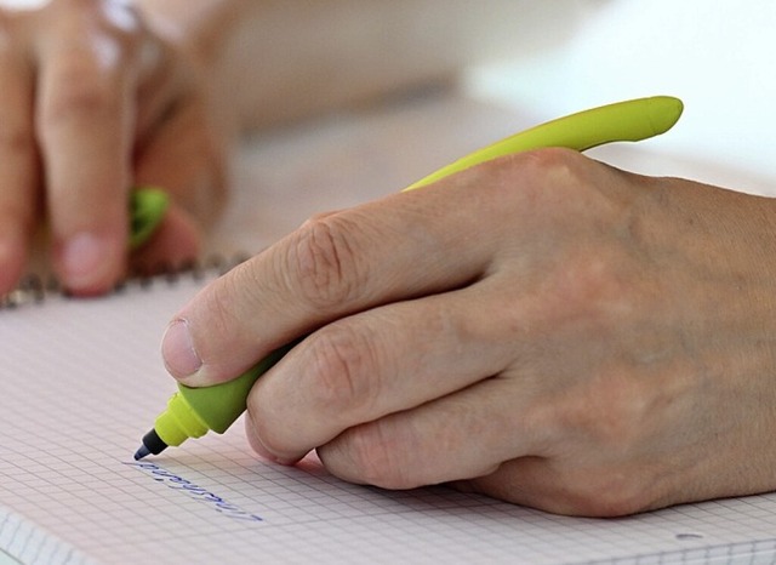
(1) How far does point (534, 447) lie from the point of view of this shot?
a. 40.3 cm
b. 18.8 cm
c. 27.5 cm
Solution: a
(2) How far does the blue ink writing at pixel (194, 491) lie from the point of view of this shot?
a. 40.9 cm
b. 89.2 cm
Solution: a
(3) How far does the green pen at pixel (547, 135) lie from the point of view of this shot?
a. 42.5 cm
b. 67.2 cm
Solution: a
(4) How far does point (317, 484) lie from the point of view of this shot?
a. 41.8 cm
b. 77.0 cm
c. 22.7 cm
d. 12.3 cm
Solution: a
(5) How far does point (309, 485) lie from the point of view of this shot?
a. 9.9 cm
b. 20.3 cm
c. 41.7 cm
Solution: c
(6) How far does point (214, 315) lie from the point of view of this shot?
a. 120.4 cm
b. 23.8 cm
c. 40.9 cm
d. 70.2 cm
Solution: c
